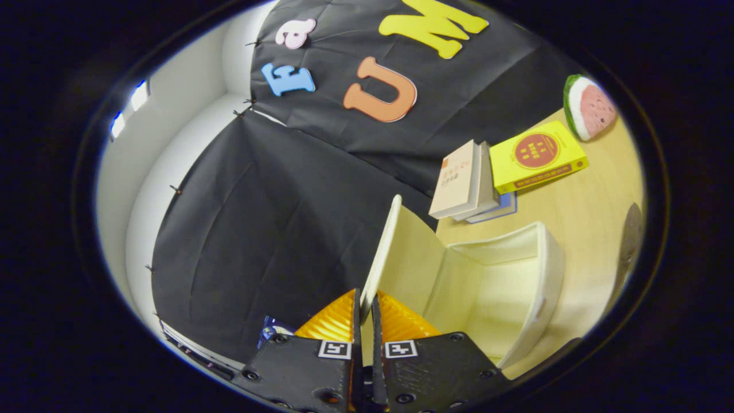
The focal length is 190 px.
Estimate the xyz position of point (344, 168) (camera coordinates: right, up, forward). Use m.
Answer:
(-0.158, 0.267, 1.016)

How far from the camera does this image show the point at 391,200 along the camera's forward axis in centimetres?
101.7

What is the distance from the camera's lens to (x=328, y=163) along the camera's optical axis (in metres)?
1.013

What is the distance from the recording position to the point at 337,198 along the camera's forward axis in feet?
3.267

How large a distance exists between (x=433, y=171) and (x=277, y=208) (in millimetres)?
887

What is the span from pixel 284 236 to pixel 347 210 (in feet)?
1.278

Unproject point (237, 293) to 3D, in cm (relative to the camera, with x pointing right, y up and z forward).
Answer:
(-78.6, -55.9, 74.2)

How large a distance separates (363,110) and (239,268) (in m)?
1.175

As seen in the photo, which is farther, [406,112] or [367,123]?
[367,123]

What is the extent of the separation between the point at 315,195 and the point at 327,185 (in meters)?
0.094

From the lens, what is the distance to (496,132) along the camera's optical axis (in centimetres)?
56.4

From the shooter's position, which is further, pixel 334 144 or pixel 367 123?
pixel 334 144

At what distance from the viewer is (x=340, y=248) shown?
959mm

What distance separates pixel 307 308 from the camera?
847 mm

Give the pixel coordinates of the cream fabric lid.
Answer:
[395, 252]

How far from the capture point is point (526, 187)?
14.66 inches

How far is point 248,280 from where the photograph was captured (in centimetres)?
79.7

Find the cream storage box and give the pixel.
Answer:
[539,269]

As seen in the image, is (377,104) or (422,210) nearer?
(377,104)
